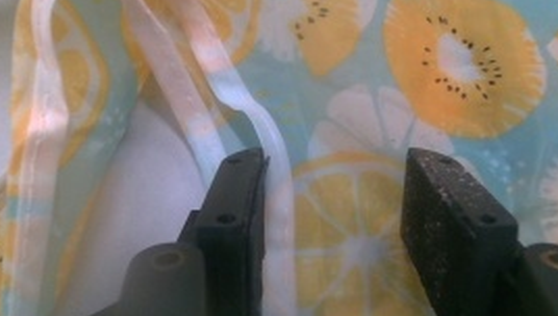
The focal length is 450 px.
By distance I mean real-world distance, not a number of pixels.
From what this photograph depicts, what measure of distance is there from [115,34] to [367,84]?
65 millimetres

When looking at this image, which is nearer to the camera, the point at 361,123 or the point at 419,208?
the point at 419,208

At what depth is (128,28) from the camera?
0.12m

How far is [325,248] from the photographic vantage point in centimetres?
9.7

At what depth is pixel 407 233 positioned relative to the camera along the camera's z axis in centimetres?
9.4

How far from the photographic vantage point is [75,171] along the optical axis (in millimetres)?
105

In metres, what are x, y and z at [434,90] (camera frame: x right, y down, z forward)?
(0.038, -0.017, 0.111)

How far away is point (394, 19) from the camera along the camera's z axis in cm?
12.1

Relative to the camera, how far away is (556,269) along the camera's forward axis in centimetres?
6.4

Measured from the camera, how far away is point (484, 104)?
10.6 cm

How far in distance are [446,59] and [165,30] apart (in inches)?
2.95

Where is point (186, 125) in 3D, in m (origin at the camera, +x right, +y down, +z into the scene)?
(-0.023, -0.008, 0.114)

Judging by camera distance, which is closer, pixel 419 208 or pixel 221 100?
pixel 419 208

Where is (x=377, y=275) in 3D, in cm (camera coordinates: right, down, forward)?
(2.1, 2.5, 9.5)

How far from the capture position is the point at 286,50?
0.12 meters

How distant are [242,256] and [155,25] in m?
0.07

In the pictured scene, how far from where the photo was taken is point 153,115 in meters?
0.12

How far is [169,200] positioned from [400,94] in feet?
0.20

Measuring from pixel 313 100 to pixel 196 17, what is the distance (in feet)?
0.14

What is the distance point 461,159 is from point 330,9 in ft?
0.18
